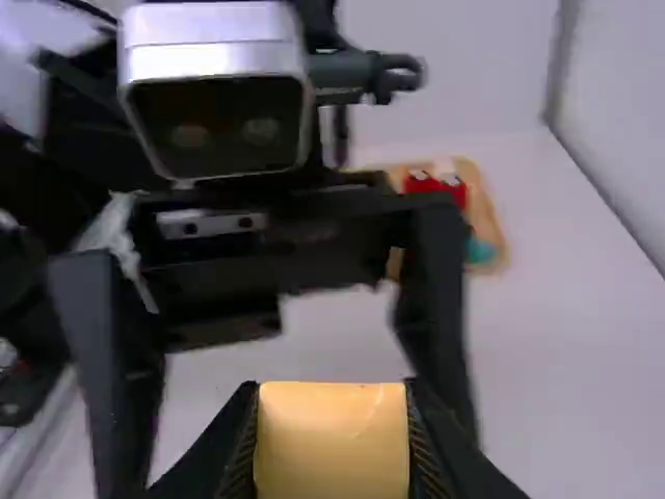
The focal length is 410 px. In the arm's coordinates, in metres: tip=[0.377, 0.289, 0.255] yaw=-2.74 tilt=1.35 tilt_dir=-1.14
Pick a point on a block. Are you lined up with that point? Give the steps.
Block: pixel (333, 442)
Where the gripper would land, going straight down: (336, 403)
Gap right in the picture ≈ 0.000 m
Gap up in the picture ≈ -0.012 m
Picture right, in the arm's axes = (cos(yaw), sin(yaw)) = (cos(-2.74), sin(-2.74)) = (-0.920, -0.391)
Picture up, in the arm's axes = (-sin(yaw), cos(yaw)) = (0.391, -0.920)
Move = gap right × picture right + gap up × picture up = 0.000 × (-0.920, -0.391) + (-0.012) × (0.391, -0.920) = (-0.005, 0.011) m
Target = tip + move = (0.377, 0.289) + (-0.005, 0.011) = (0.372, 0.300) m
Length of the move = √((-0.005)² + 0.011²) = 0.012 m
Lined up (within 0.02 m)? 0.012 < 0.02, so yes
